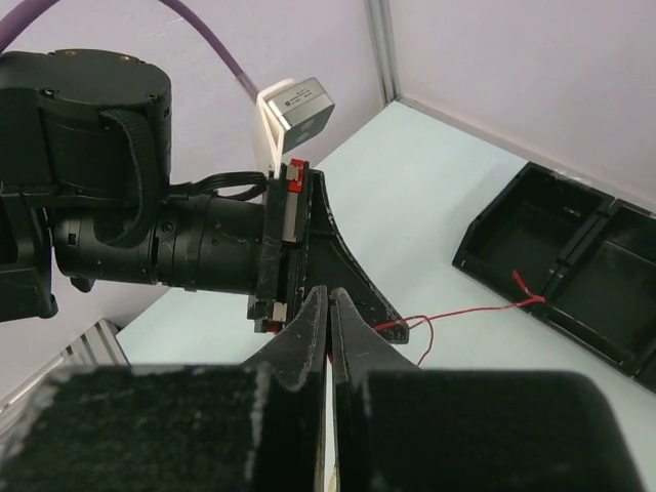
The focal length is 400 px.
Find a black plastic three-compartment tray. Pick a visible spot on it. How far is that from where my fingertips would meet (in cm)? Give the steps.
Where the fingertips would meet: pixel (329, 294), depth ≈ 14.9 cm
Black plastic three-compartment tray: pixel (579, 245), depth ≈ 48.5 cm
Ahead = object depth - fingertip depth = 48.5 - 14.9 = 33.6 cm
Right of the fingertips ≈ 30.3 cm
Down from the fingertips ≈ -2.1 cm
Straight-line distance = √(ahead² + right² + down²) = √(33.6² + 30.3² + (-2.1)²) = 45.3 cm
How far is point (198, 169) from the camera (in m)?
0.670
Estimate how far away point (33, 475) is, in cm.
2.9
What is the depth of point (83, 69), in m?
0.170
